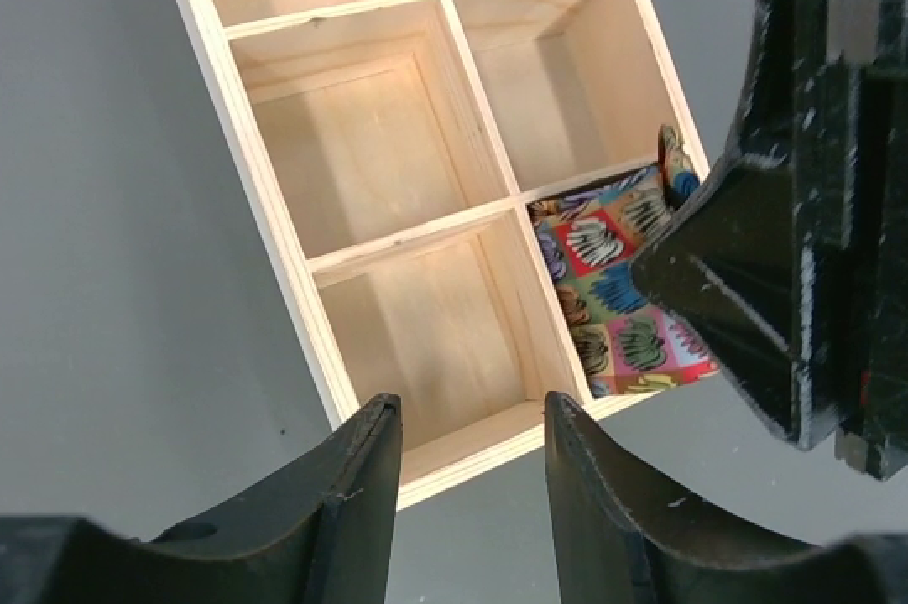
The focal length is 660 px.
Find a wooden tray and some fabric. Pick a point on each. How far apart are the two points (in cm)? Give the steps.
Wooden tray: pixel (418, 79), depth ≈ 25.7 cm
Fabric: pixel (635, 349), depth ≈ 20.9 cm
Offset across the image ≈ 12.7 cm
Depth offset = 25.7 − 20.9 = 4.8 cm
Total distance = √(offset across the image² + depth offset²) = √(12.7² + 4.8²) = 13.6 cm
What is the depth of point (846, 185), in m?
0.10
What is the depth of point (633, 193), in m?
0.20
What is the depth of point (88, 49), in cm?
23.0
